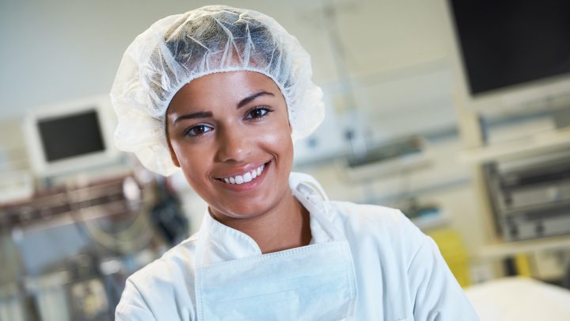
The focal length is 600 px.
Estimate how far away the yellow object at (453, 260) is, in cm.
290.6
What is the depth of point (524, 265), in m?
2.61
